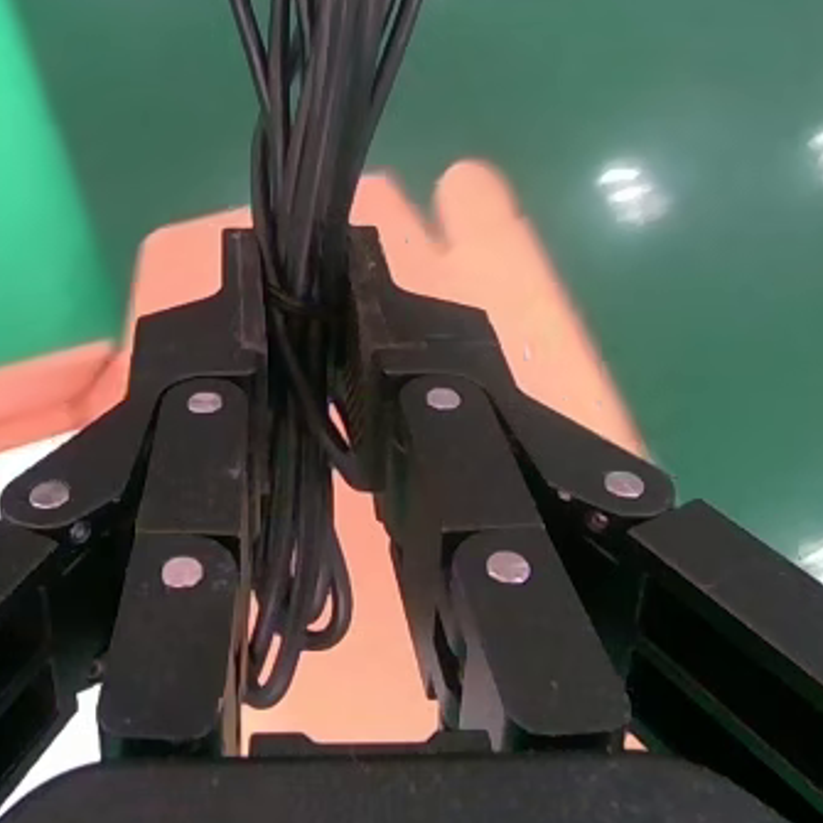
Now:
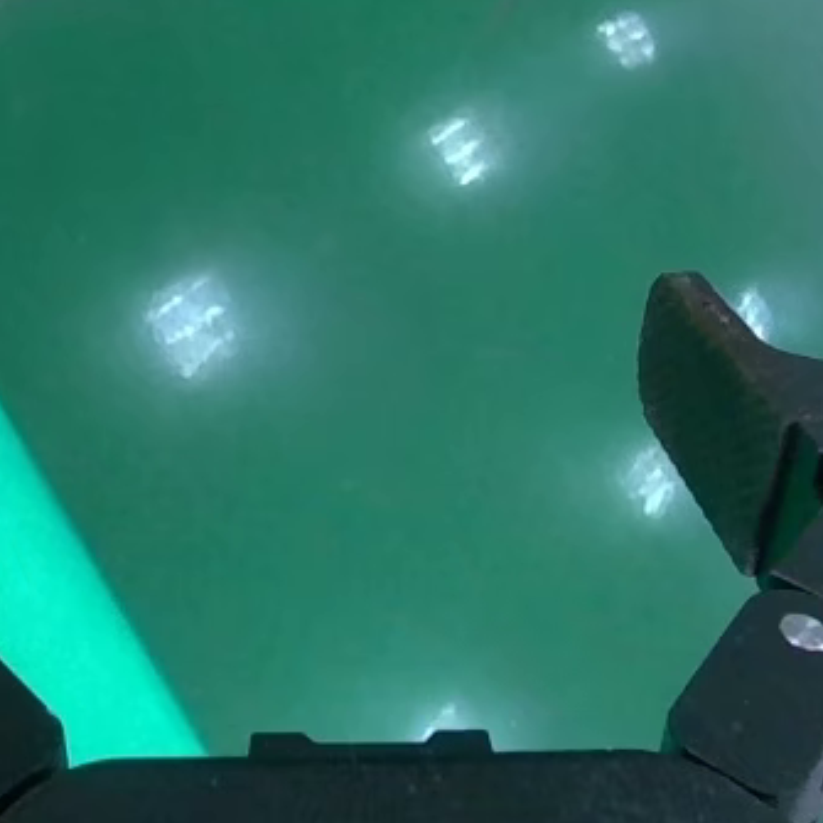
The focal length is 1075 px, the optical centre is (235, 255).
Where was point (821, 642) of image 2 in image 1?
on the gripper
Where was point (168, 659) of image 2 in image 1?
out of view
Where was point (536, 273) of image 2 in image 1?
out of view
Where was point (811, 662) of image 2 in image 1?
on the gripper
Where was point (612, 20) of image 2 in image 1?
out of view
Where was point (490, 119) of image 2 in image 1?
out of view
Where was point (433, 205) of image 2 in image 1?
out of view
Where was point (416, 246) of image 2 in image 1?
out of view
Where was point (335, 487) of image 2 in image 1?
out of view
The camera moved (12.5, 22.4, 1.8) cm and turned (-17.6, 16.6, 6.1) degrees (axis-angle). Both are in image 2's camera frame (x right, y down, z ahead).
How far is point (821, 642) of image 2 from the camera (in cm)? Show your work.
In image 1: it moves with the camera, so can't triangulate
Estimated depth ≈ 7.9 cm
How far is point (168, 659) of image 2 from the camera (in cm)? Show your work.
In image 1: out of view, so can't triangulate
Estimated depth ≈ 46.1 cm
